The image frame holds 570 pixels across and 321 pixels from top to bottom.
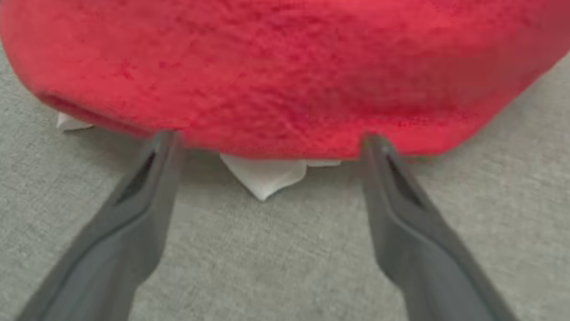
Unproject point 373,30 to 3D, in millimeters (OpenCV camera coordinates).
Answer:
(25, -37, 125)

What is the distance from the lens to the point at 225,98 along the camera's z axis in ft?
0.428

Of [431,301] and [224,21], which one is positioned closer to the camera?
[431,301]

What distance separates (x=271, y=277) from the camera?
5.69 inches

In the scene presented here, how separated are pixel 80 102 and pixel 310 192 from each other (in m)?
0.082

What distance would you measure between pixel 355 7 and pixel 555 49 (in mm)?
72

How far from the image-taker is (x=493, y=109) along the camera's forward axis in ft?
0.523

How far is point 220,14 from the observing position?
0.402ft

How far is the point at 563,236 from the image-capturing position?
0.155m

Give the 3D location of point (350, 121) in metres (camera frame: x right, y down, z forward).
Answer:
(0.020, -0.012, 0.142)

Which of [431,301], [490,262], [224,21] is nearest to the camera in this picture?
[431,301]

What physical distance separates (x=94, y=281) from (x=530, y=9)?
13.4 cm

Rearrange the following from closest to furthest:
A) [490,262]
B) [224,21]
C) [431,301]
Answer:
[431,301], [224,21], [490,262]

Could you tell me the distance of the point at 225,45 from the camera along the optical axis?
12.6cm

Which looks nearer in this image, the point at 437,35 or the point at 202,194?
the point at 437,35

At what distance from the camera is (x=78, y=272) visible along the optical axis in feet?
0.236

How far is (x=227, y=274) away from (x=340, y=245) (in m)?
0.037

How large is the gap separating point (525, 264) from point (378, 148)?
82 millimetres

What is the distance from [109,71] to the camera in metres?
0.129

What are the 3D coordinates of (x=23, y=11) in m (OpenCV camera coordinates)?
(-0.080, -0.045, 0.132)

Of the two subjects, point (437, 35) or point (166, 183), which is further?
point (437, 35)

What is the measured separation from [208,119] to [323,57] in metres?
0.038

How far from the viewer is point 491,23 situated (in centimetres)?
13.0
